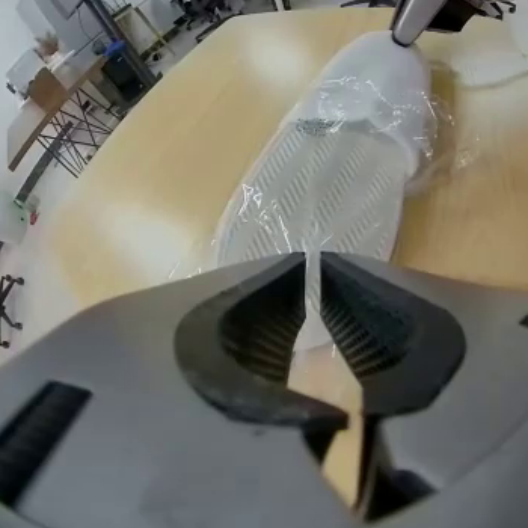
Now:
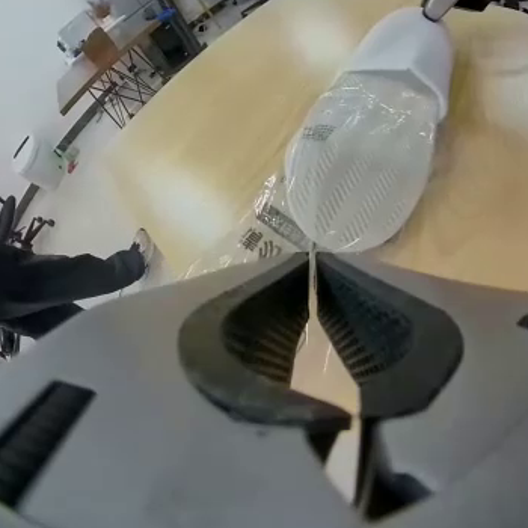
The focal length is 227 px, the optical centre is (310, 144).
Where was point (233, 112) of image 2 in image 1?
[182, 177]
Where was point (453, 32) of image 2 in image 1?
[429, 50]
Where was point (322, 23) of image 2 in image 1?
[278, 51]
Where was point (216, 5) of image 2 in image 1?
[169, 31]
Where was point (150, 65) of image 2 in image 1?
[104, 101]
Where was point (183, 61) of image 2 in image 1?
[138, 94]
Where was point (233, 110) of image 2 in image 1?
[181, 175]
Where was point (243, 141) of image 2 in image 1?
[197, 219]
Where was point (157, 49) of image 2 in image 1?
[110, 83]
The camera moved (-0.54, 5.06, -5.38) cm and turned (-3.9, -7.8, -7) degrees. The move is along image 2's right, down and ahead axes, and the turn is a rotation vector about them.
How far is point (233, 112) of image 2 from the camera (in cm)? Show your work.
In image 1: (182, 177)
Lens distortion: too large to triangulate
Depth ≈ 31.1 cm
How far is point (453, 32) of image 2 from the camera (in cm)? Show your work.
In image 1: (429, 50)
Lens distortion: too large to triangulate
Depth ≈ 30.5 cm
